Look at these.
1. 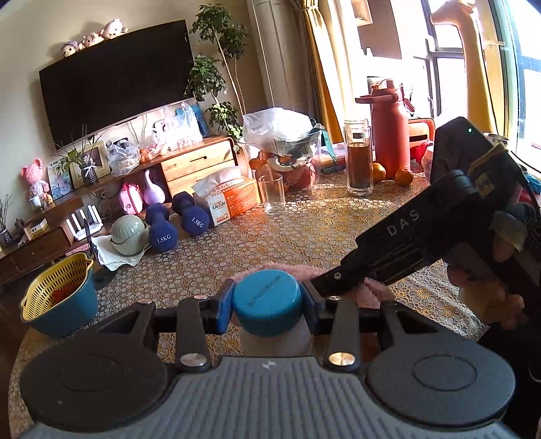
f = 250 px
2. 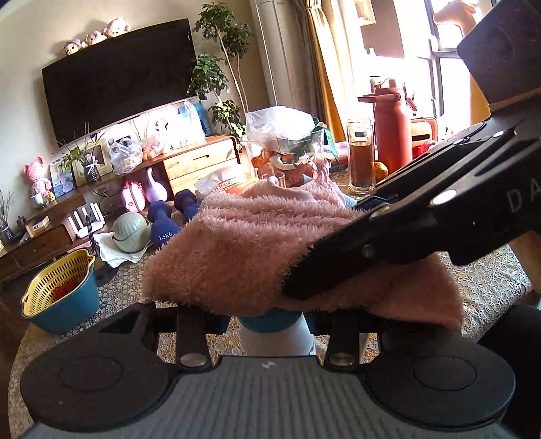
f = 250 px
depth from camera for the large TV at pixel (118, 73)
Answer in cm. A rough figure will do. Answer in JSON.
{"answer_cm": 130}
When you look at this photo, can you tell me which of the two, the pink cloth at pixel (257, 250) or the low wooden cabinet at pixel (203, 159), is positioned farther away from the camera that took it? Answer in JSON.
{"answer": "low wooden cabinet"}
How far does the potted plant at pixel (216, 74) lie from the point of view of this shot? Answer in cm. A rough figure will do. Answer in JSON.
{"answer_cm": 149}
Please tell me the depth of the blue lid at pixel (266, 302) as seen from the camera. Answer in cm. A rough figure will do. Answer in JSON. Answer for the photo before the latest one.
{"answer_cm": 11}
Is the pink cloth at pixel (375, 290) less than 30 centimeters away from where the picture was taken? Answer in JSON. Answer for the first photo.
{"answer": true}
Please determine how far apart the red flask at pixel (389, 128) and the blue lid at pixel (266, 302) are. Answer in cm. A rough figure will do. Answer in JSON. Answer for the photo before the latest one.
{"answer_cm": 59}
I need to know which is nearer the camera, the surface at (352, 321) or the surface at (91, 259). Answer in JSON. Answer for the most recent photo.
{"answer": "surface at (352, 321)"}
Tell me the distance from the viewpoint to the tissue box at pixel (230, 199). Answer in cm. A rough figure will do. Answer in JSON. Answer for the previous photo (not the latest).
{"answer_cm": 54}
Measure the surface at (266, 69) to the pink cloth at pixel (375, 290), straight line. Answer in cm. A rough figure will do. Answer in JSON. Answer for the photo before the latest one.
{"answer_cm": 184}
